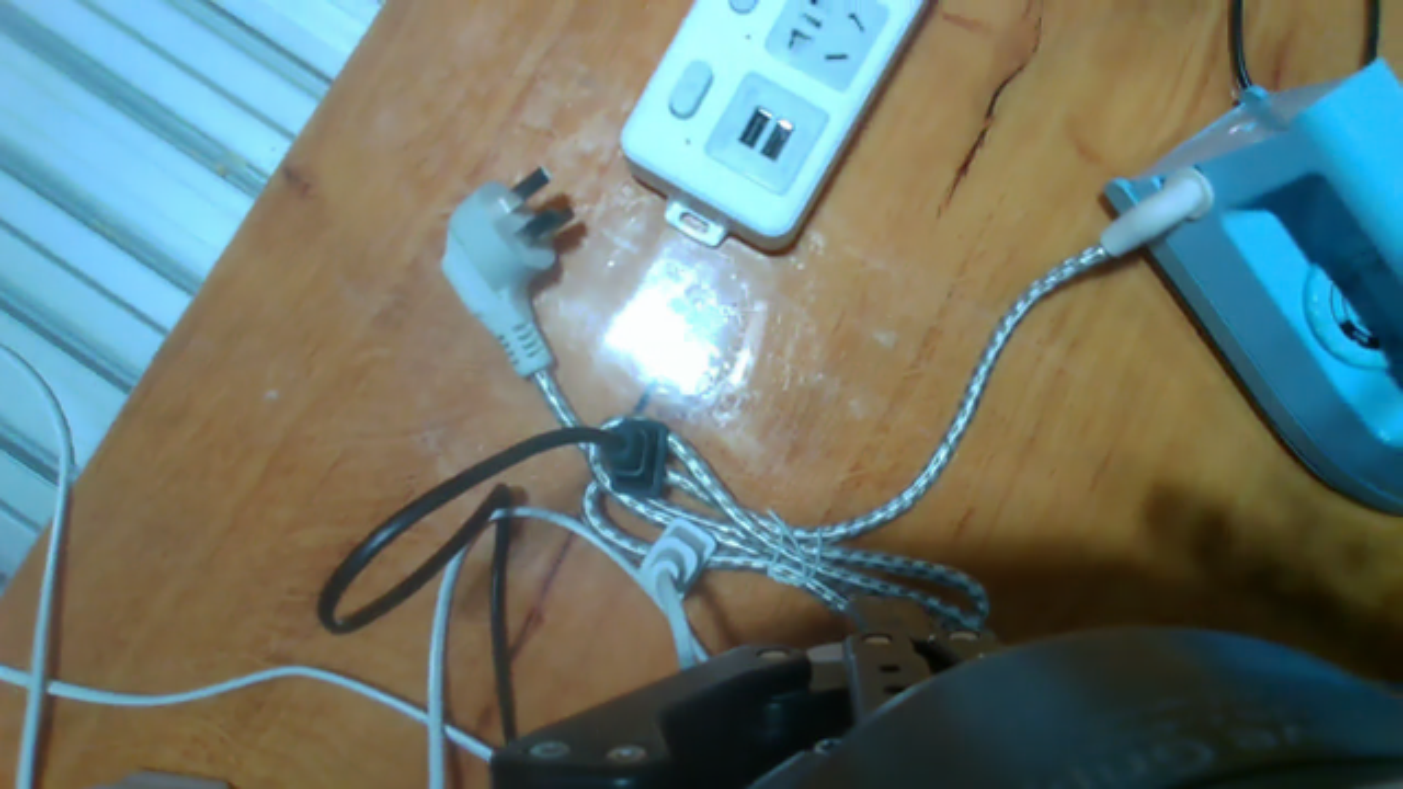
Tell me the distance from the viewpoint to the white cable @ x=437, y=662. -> About 14.6 inches
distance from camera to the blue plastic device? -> About 12.8 inches
